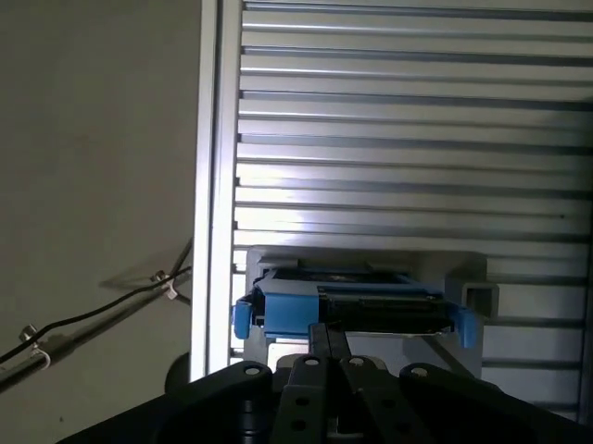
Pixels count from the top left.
what is distance of the surface at 50,18 to the camera
(in meters) Answer: ~1.124 meters
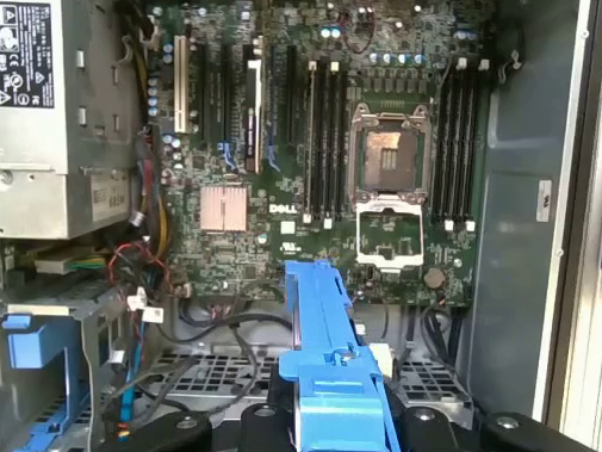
what is distance of the surface at 129,316 to the camera
(in meters) Answer: ~0.429 meters
